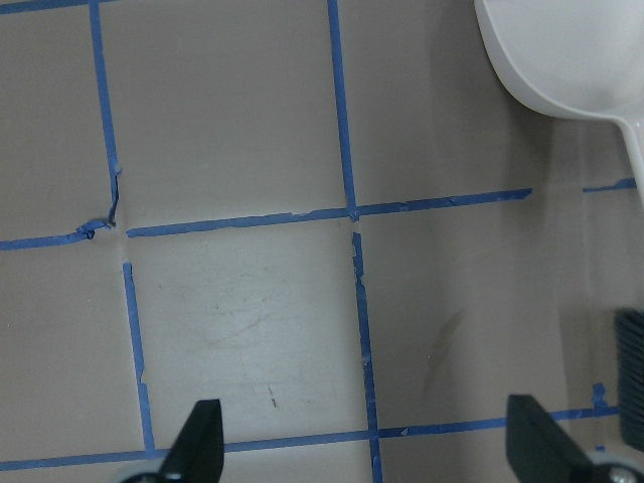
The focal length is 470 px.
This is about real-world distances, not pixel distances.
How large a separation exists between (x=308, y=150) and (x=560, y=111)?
0.784 ft

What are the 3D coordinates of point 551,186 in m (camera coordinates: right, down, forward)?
(0.233, -0.058, 0.479)

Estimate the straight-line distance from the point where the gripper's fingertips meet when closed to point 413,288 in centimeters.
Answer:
33.6

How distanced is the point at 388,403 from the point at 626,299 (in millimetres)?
271

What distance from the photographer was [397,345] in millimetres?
491

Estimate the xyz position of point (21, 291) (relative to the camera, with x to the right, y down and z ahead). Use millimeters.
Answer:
(-318, 50, 488)

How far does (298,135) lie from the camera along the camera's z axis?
1.562 feet

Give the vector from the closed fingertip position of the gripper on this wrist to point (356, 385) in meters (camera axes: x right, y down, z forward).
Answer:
(0.021, 0.093, 0.334)

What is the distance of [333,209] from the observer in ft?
1.579

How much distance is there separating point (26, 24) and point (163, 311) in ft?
1.055

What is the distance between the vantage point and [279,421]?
497mm

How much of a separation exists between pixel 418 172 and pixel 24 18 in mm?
427

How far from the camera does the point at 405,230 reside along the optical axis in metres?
0.482

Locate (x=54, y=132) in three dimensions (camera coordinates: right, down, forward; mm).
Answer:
(-276, -114, 476)

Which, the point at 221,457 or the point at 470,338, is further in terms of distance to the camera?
the point at 470,338

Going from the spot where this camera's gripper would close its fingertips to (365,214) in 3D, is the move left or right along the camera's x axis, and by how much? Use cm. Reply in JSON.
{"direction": "right", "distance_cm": 3.0}

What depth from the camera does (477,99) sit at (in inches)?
18.63

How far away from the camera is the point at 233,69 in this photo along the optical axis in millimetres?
471

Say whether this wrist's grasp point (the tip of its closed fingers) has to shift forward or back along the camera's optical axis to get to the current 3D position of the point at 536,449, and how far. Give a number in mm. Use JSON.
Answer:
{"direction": "back", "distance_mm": 35}

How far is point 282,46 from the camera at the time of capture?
470mm

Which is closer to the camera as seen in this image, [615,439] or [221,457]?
[221,457]

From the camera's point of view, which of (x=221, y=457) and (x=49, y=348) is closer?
(x=221, y=457)

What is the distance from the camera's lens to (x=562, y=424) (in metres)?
0.495

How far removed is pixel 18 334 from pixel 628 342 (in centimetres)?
63.6

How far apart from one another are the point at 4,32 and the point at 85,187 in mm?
174
